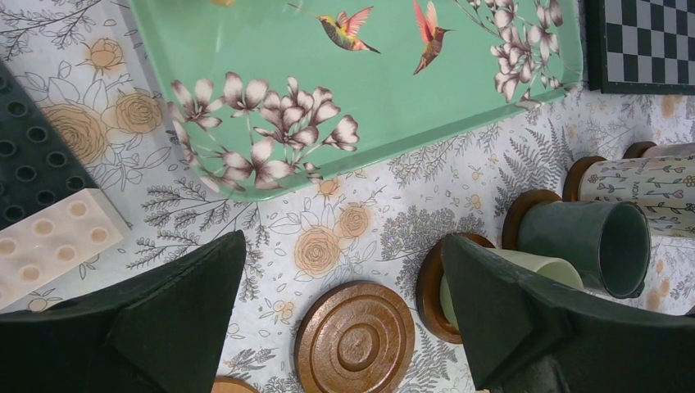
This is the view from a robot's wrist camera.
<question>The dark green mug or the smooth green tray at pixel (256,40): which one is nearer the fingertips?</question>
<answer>smooth green tray</answer>
